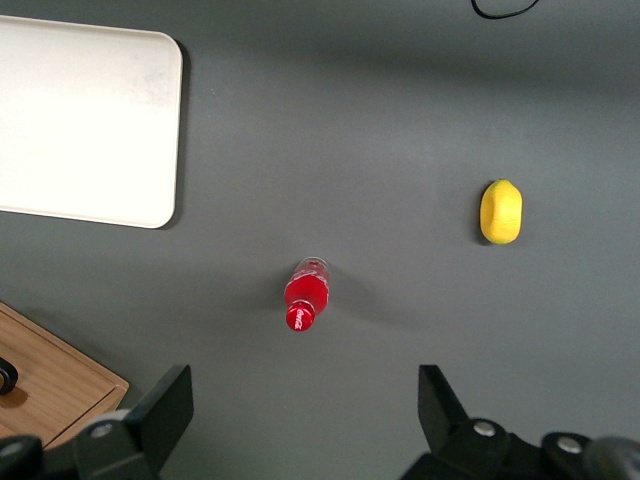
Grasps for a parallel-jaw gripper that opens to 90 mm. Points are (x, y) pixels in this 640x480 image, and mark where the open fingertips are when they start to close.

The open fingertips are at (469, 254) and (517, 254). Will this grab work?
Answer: No

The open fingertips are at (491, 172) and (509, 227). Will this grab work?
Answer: No

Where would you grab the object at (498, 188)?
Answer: [[485, 242], [516, 183]]

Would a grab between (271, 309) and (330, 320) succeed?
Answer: Yes

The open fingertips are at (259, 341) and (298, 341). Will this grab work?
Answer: No

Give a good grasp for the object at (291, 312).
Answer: [[279, 301], [325, 314]]

